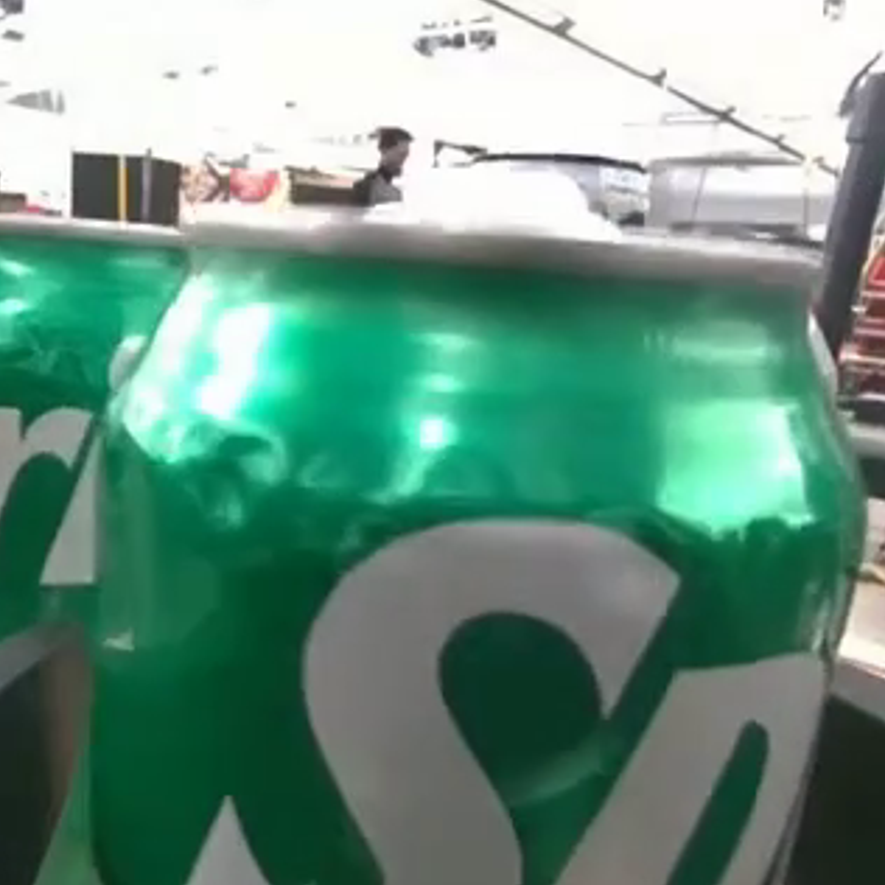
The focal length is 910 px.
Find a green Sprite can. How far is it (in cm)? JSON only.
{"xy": [485, 505], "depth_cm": 5.9}
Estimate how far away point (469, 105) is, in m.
5.269
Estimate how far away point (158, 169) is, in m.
5.383
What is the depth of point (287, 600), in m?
0.062
